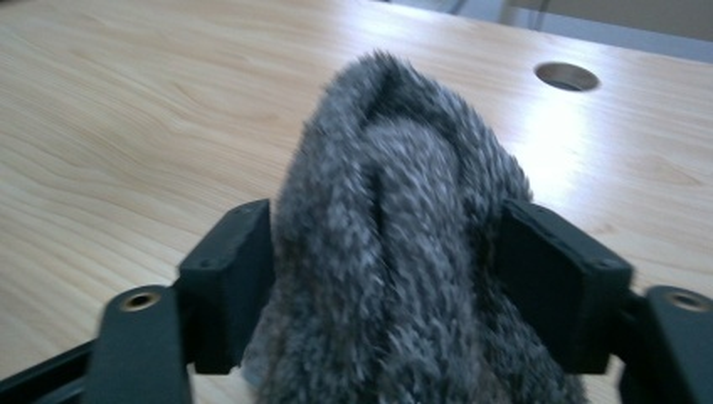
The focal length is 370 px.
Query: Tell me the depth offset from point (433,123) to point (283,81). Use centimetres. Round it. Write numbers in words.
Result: Eighteen centimetres.
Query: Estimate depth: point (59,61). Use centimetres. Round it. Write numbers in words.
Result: Thirty centimetres.
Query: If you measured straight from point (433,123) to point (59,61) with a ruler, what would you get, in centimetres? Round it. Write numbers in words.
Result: Thirty-five centimetres.
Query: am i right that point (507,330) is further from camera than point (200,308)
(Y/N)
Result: Y.
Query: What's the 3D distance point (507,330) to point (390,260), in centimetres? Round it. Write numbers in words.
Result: Four centimetres.
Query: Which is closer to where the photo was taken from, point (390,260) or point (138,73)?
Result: Point (390,260).
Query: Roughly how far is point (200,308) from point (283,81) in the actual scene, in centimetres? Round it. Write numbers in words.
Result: Twenty-five centimetres.
